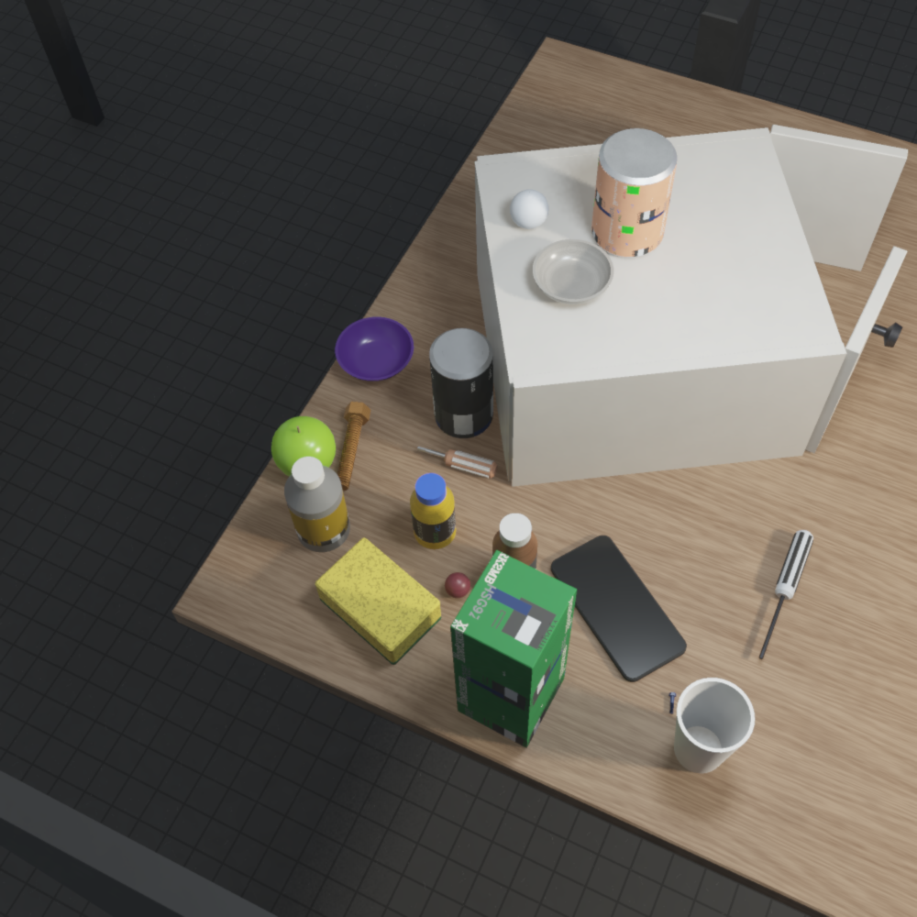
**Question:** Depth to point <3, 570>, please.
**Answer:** ~88.3 inches

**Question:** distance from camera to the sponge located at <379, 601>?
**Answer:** ~45.0 inches

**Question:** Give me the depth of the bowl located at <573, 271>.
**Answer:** ~45.6 inches

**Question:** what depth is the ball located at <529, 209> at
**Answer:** ~45.8 inches

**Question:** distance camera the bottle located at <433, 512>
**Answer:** ~45.4 inches

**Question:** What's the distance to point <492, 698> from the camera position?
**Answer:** ~40.7 inches

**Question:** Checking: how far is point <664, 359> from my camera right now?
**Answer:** ~43.5 inches

